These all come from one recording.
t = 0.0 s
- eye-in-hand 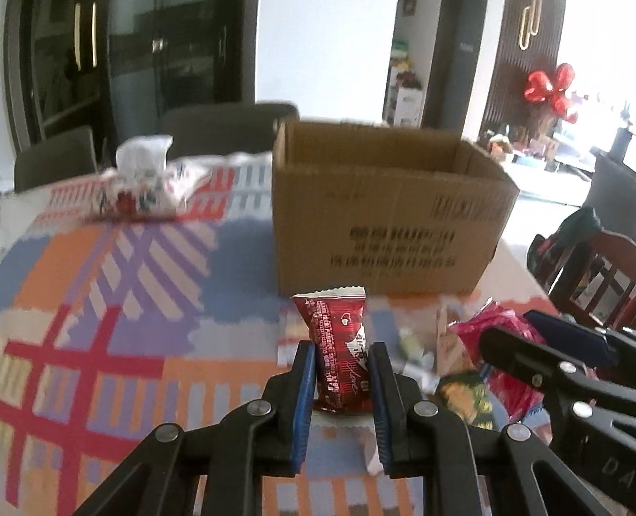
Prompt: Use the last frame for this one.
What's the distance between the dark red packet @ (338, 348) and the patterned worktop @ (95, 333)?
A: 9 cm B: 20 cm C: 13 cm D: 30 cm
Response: D: 30 cm

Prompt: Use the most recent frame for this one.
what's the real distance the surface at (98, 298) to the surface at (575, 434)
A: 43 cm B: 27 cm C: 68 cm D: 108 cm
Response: A: 43 cm

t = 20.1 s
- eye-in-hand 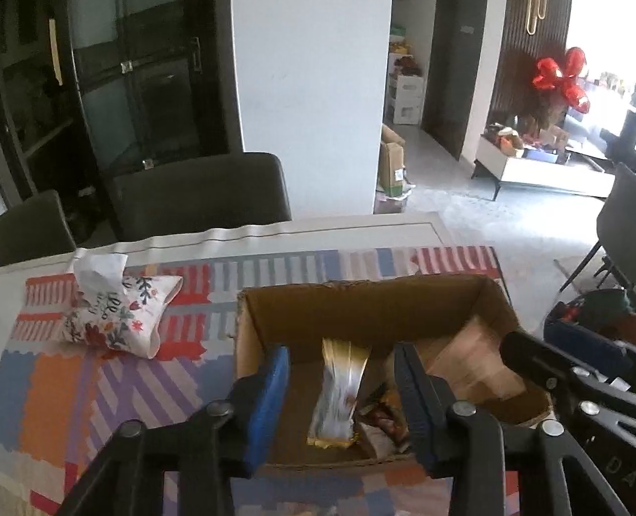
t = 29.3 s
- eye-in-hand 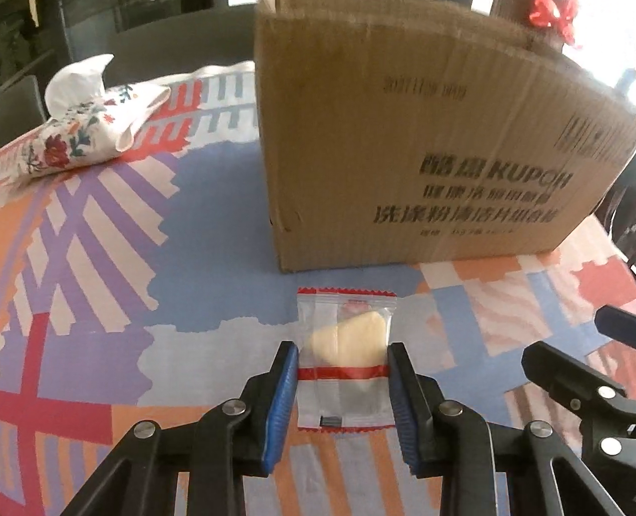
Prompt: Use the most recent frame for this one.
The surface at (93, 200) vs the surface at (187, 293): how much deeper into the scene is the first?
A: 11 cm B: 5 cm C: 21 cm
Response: B: 5 cm

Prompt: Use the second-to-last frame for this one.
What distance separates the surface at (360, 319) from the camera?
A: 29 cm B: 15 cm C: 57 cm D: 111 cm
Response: A: 29 cm

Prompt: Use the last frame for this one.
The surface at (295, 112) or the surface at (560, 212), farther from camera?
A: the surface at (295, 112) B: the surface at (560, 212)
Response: B: the surface at (560, 212)

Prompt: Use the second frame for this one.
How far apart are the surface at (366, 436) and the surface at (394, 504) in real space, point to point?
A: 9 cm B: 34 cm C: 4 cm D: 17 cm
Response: A: 9 cm

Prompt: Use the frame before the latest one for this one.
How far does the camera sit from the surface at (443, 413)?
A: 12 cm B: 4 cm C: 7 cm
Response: C: 7 cm

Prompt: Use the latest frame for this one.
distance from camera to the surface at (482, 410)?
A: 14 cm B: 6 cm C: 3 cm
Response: A: 14 cm

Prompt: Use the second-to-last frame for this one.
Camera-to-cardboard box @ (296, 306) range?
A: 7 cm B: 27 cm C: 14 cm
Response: B: 27 cm

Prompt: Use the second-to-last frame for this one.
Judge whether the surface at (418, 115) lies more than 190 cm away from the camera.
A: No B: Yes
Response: B: Yes

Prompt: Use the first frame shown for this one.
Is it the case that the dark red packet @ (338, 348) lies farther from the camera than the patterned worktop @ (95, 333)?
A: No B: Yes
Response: A: No

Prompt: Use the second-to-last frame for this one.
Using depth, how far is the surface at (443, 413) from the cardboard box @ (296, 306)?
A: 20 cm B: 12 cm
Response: A: 20 cm

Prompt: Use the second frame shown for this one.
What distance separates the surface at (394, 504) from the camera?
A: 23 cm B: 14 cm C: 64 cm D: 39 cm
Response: A: 23 cm

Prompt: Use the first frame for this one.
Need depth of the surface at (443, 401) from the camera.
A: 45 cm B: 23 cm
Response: B: 23 cm

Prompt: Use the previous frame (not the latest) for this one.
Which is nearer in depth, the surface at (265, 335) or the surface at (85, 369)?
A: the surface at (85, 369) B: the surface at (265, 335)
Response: B: the surface at (265, 335)

